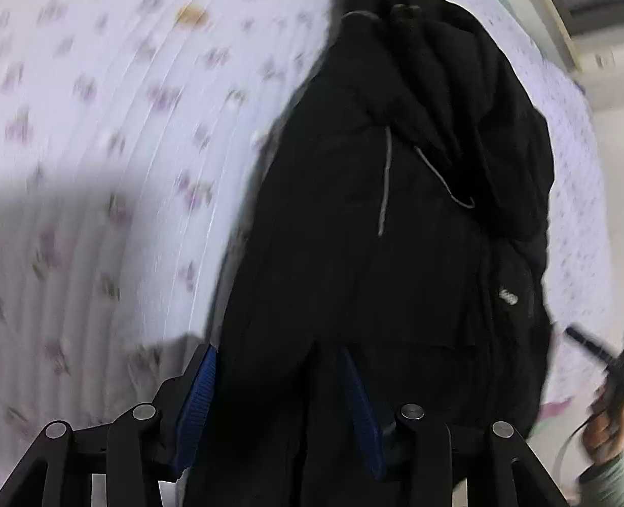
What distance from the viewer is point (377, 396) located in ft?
0.28

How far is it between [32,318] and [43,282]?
0.01 metres

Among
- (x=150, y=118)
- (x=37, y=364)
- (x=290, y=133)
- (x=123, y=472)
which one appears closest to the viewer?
(x=123, y=472)

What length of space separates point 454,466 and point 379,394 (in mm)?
32

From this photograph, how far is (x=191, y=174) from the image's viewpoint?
12.1 centimetres

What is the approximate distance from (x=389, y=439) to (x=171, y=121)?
0.457 ft

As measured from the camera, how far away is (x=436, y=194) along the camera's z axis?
0.662 feet

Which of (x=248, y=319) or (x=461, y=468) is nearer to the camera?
(x=461, y=468)

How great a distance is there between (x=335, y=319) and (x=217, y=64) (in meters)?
0.14

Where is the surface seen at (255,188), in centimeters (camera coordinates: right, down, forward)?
(-2.5, -2.9, 13.7)

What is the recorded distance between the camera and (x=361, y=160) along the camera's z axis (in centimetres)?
16.1

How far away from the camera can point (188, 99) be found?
0.398 ft

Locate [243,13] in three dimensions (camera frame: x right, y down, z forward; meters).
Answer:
(-0.036, -0.142, 0.142)

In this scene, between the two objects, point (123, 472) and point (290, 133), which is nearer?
point (123, 472)

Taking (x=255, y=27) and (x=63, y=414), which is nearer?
(x=63, y=414)

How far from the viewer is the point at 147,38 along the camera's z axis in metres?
0.11

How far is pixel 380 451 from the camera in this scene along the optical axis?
6.5cm

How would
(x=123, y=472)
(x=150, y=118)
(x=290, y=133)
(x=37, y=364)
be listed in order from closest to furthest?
(x=123, y=472) → (x=37, y=364) → (x=150, y=118) → (x=290, y=133)

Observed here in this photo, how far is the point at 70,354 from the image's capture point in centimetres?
8.6

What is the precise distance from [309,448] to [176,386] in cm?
7.6

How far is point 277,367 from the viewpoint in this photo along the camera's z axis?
0.406 feet

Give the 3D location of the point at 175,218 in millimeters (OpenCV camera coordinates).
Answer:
(-54, -14, 115)

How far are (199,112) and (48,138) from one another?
6.8cm
